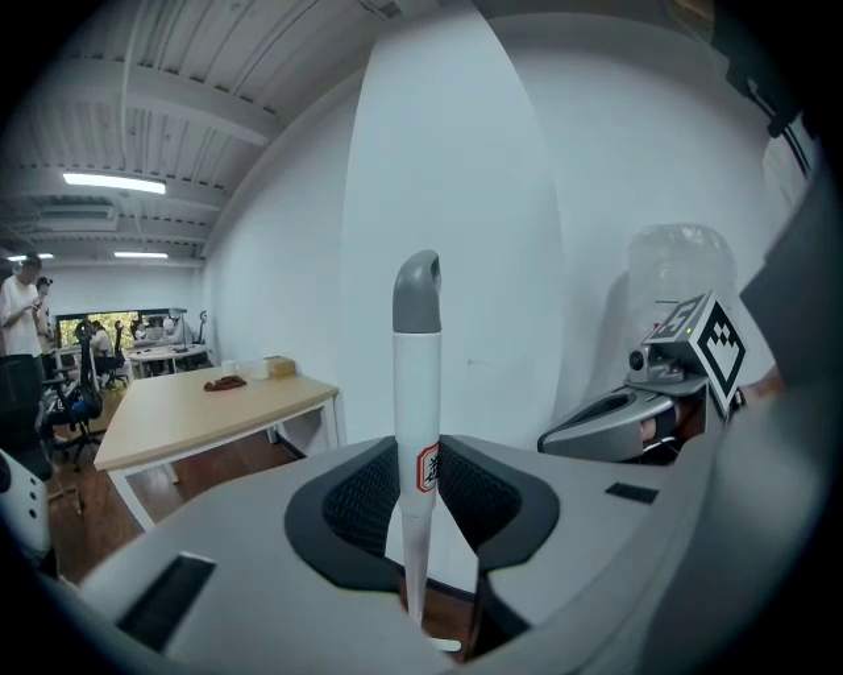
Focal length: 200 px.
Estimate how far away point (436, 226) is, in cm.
37.8
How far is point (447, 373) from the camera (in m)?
0.40
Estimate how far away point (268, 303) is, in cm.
124.7
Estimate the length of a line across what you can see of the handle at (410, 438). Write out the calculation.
Real size ≈ 2.3 cm
Edge pixels: (395, 438), (439, 438)
Size in the image = 439 − 395 = 44 px
